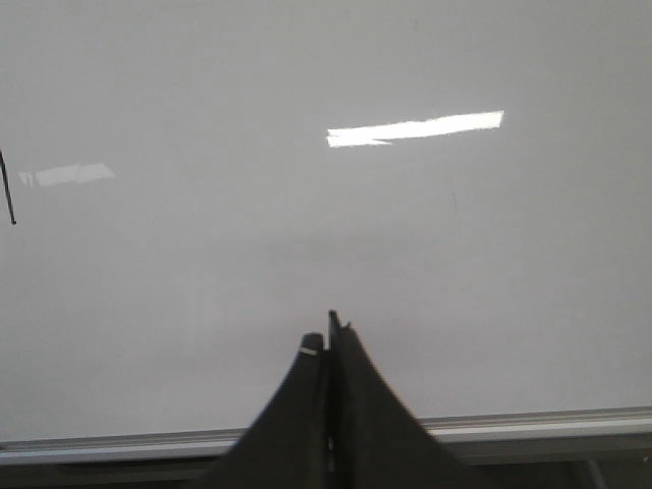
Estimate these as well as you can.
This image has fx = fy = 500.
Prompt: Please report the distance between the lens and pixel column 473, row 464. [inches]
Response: around 14.3in

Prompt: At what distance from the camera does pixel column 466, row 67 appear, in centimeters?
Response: around 32.4cm

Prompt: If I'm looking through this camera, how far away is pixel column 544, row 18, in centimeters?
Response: around 31.6cm

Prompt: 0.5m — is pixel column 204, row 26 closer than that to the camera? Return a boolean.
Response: true

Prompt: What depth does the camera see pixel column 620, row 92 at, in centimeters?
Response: around 31.9cm

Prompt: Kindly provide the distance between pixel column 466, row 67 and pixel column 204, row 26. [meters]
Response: around 0.175m

